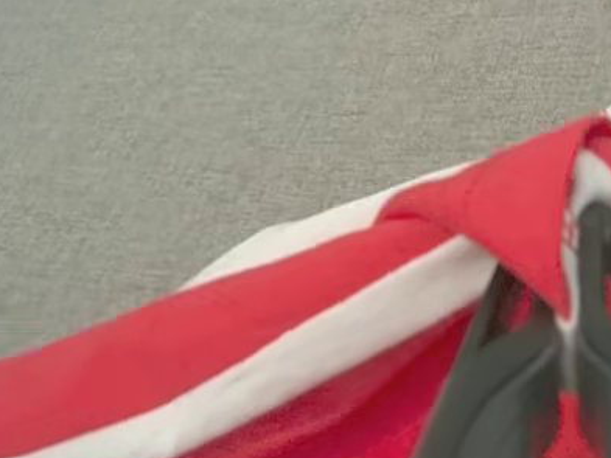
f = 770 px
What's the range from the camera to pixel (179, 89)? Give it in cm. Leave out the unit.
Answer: 27.0
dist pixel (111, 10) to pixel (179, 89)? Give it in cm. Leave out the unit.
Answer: 6.9
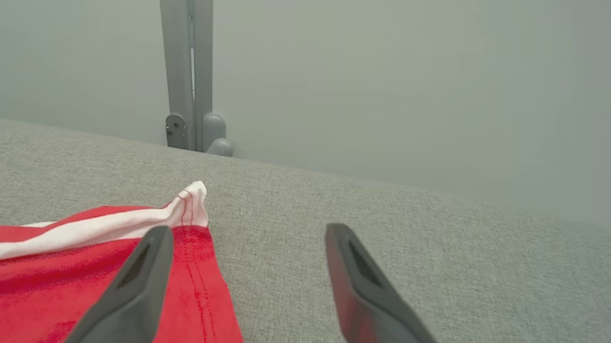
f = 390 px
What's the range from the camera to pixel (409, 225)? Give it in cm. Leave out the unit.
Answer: 30.4
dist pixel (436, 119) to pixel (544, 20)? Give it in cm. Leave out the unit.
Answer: 16.5
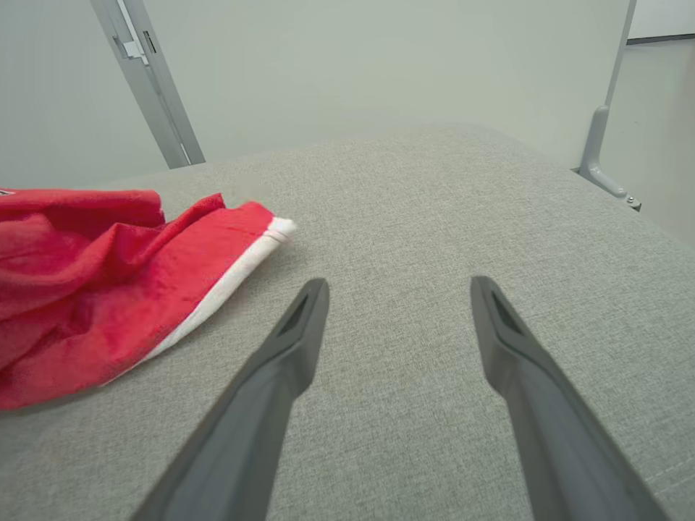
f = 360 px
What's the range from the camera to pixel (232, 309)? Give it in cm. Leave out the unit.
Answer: 24.1
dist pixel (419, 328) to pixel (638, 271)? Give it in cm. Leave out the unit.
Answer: 16.3
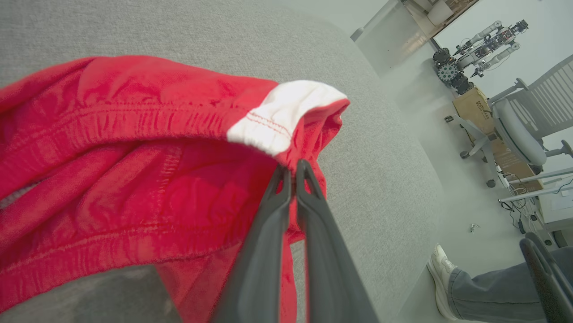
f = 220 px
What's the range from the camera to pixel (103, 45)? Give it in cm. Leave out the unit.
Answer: 15.6
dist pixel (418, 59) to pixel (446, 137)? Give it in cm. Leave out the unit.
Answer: 121.4
